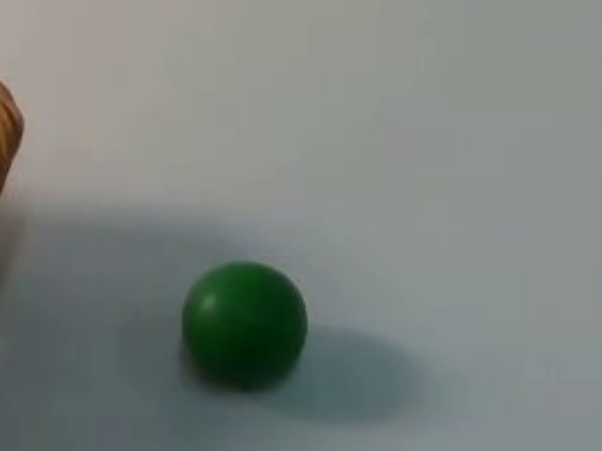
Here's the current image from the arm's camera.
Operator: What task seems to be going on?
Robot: Probably reaching for the ball
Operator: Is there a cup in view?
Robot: No, there is no cup in view.
Operator: Report the point-to-point distance between the spot at pixel (573, 263) and the ball at (248, 324). In millimeters, please. Number only.
Robot: 138
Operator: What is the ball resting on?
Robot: A plain pale grey surface
